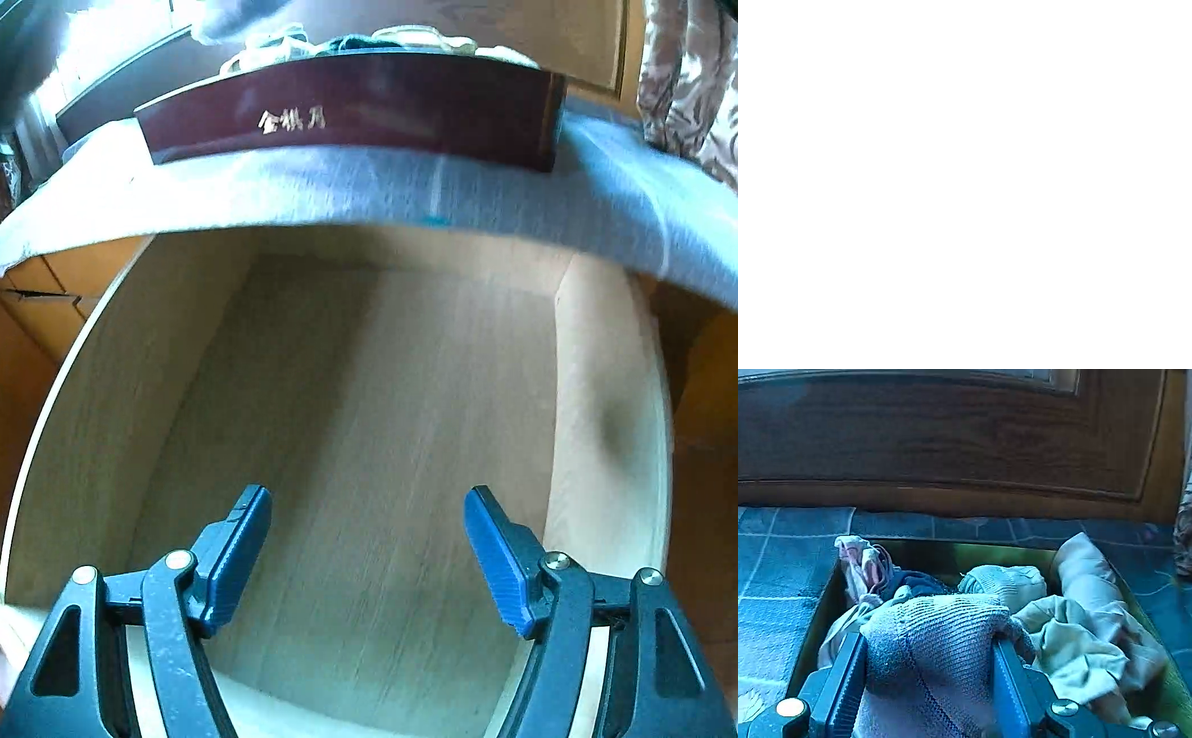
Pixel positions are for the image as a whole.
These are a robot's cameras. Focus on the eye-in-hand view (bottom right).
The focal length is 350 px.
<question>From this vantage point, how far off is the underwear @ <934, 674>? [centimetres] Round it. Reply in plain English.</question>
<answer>The range from the camera to the underwear @ <934, 674> is 11 cm.</answer>
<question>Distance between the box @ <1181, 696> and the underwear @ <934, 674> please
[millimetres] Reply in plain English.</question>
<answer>The estimated distance from the underwear @ <934, 674> to the box @ <1181, 696> is 218 mm.</answer>
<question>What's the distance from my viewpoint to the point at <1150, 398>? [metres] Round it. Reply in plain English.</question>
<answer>In this image, the depth of the point at <1150, 398> is roughly 0.42 m.</answer>
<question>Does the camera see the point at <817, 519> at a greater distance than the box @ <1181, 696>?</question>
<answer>yes</answer>
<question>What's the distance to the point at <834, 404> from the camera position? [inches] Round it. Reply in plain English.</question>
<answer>Measured from the camera, the point at <834, 404> is 16 in away.</answer>
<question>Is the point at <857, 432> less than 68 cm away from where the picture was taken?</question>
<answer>yes</answer>
